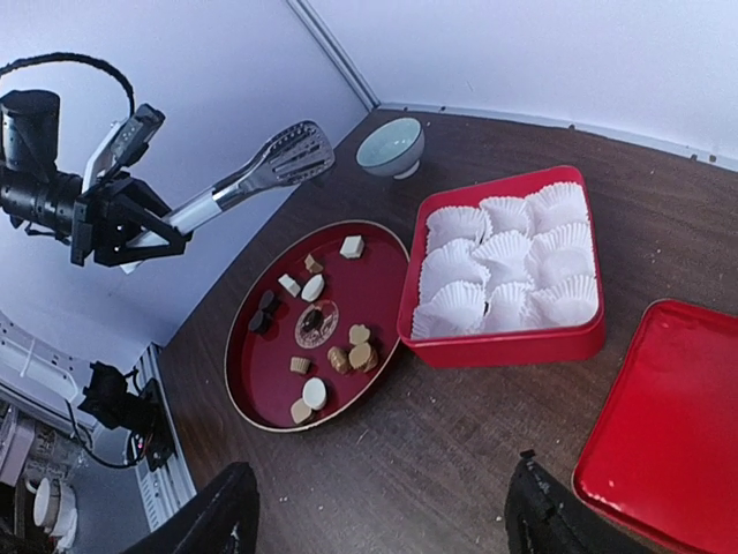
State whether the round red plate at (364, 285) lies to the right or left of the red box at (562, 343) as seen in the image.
Left
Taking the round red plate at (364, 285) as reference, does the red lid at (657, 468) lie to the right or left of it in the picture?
Right
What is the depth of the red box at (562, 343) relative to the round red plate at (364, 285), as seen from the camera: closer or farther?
Closer
